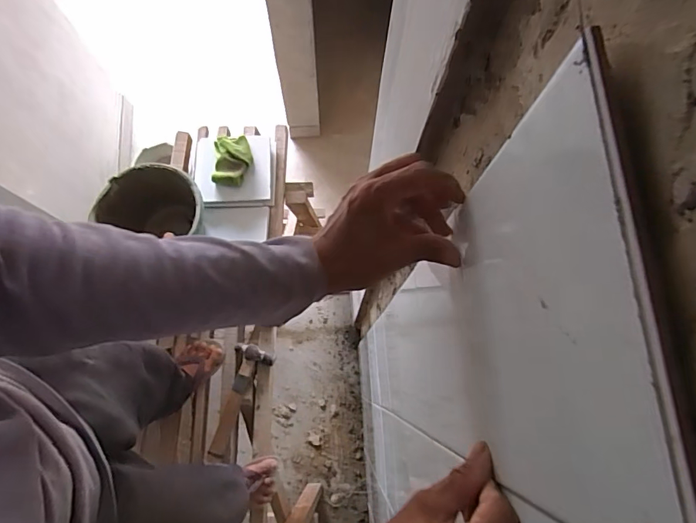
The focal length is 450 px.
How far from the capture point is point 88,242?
302mm

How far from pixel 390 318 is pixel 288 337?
18.15 inches

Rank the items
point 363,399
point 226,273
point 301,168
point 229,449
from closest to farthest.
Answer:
point 226,273 < point 229,449 < point 363,399 < point 301,168

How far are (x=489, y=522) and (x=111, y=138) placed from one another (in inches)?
92.05

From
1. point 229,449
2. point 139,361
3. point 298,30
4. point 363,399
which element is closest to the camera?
point 139,361

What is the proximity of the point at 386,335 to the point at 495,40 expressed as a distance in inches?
69.14

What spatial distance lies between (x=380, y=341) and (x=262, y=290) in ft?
5.569

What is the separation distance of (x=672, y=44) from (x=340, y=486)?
1.957 metres

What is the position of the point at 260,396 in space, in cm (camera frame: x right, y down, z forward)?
(-22.7, 35.2, 118.1)

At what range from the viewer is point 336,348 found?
198.6 cm

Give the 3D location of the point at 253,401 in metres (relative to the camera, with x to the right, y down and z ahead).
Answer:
(-0.245, 0.362, 1.173)

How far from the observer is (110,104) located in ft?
6.705

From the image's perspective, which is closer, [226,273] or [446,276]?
[226,273]

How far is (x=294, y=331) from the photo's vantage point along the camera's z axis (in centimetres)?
200.3

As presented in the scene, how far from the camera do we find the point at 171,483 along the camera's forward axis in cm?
64.4

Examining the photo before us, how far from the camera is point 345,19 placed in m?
1.707

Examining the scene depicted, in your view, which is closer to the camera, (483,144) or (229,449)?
(483,144)

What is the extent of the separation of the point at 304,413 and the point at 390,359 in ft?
1.430

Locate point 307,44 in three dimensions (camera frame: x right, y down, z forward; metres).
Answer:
(-0.153, -0.814, 1.707)

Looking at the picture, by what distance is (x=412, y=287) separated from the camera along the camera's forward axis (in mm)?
2032

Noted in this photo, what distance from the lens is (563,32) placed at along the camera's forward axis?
22.0cm

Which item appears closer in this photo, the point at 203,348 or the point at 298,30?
the point at 203,348

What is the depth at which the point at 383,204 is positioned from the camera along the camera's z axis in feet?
1.114
